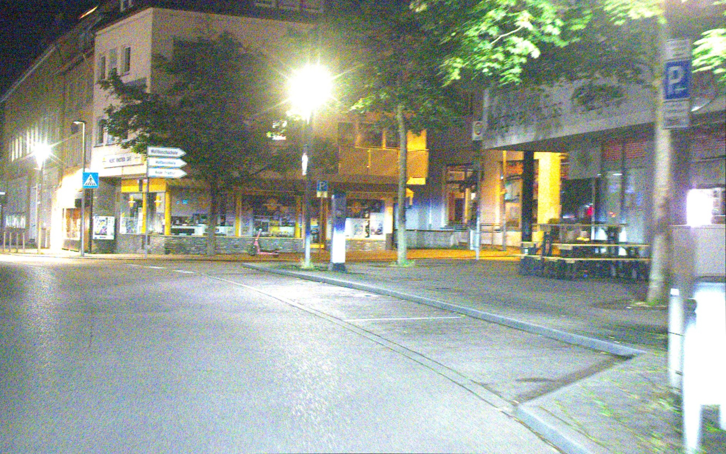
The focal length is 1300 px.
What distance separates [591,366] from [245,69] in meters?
38.6

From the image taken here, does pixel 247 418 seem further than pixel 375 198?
No

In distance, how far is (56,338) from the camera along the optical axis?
15.6m

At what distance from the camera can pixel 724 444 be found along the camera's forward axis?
8.05m

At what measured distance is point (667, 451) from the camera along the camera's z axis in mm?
7792

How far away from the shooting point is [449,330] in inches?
656

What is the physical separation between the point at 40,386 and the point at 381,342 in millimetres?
4885

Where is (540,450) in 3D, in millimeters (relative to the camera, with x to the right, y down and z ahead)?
(1168, 1469, 8427)

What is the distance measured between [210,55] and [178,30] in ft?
15.5

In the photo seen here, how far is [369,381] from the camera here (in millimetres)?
11698

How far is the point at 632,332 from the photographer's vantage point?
49.5ft

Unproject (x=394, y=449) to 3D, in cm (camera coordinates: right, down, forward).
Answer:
(22, 146, 839)

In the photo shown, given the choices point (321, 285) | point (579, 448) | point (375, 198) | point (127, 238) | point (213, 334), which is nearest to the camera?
point (579, 448)

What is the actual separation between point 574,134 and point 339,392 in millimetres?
19575

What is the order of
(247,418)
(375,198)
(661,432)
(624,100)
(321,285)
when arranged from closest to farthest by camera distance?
(661,432) < (247,418) < (624,100) < (321,285) < (375,198)

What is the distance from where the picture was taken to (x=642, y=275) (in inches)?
1105

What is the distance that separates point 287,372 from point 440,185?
54.5m

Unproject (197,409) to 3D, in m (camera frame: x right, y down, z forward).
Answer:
(-1.26, 1.44, 9.99)

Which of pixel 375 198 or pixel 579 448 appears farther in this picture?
pixel 375 198

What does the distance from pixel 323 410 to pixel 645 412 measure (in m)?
2.42

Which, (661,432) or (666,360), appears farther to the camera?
(666,360)

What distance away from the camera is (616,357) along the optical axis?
522 inches

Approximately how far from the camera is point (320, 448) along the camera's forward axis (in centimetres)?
852
